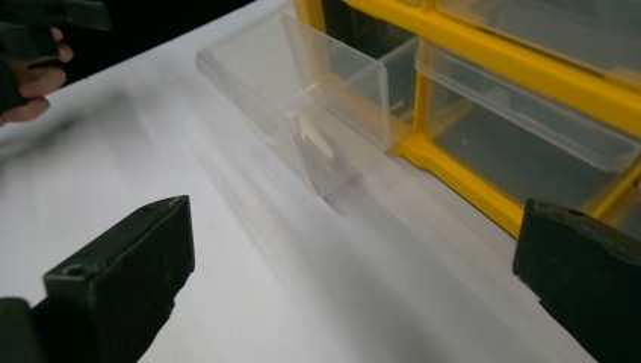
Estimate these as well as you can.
Judging by depth only, is point (507, 100) nearer to the viewer than point (398, 348)? Answer yes or no.
=> yes
i need the depth for point (52, 212)
Use cm.
=> 30.3
Checking: how far is point (269, 77) from my camera right now? Use cm.
=> 28.1
I want to know how far point (269, 77) is from point (507, 100). Use cm.
=> 18.7
In the actual world, point (368, 127) is how far from point (354, 277)? Use cm.
=> 10.1
Work out how far point (354, 277) is from the camera's viewpoint. Use cm.
=> 22.1
Compute the depth of point (368, 127) in camera coordinates. Use cm.
=> 22.0
Tell me the distance from the viewpoint to point (356, 260). Use cm.
=> 22.8
